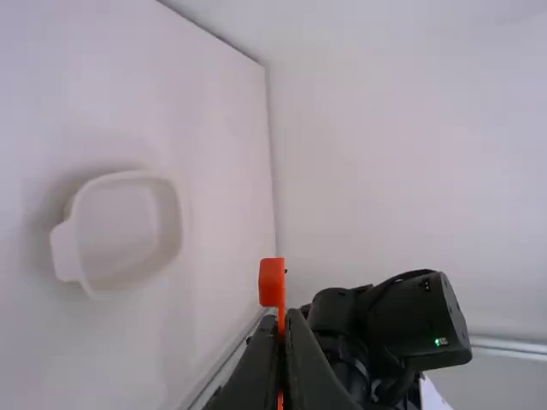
Compare the spot at pixel (345, 378) with the spot at pixel (345, 86): which one is closer to the camera? Tell me briefly. Looks like the spot at pixel (345, 378).
Estimate how far from the lens the spot at pixel (432, 266) is. Tell me briefly. The depth is 0.905 m.
From the camera's point of view, which is nearer: the spot at pixel (302, 25) or the spot at pixel (488, 383)? Tell me briefly. The spot at pixel (302, 25) sits closer.
